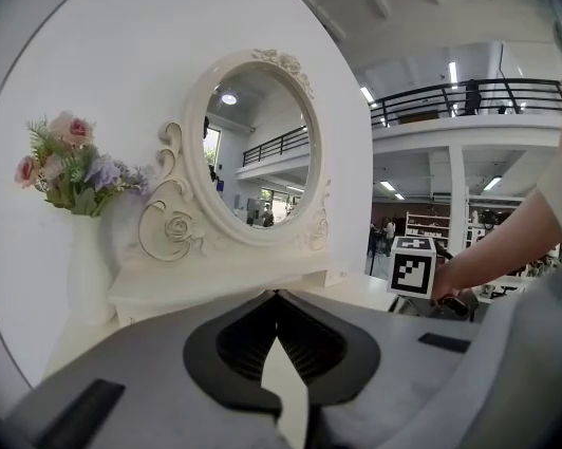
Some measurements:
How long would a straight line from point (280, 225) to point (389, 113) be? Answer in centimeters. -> 383.2 centimeters.
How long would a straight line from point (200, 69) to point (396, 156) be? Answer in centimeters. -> 385.2 centimeters.
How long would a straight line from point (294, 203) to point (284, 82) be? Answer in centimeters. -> 49.2 centimeters.
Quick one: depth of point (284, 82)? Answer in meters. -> 0.490 meters.
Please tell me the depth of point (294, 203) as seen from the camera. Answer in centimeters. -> 61.6 centimeters.
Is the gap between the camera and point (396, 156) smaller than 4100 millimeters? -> Yes.
